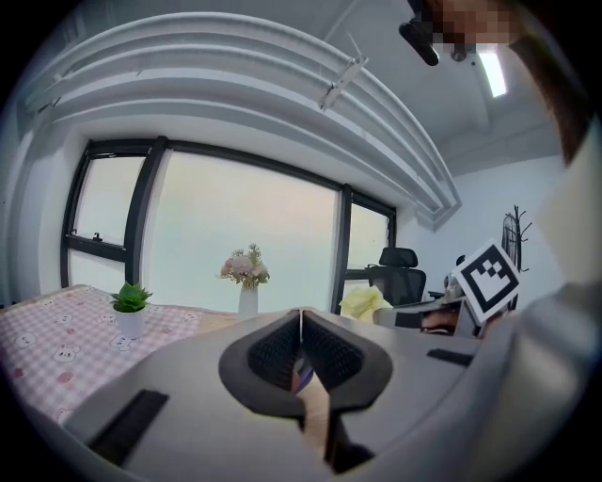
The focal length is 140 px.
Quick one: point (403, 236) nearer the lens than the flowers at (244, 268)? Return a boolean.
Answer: false
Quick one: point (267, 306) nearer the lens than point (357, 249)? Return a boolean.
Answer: true
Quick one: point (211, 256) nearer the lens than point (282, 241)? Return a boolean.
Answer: true
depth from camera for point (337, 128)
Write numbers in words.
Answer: nine hundred twenty-nine millimetres
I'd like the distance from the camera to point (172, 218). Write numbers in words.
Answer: eight hundred nineteen millimetres
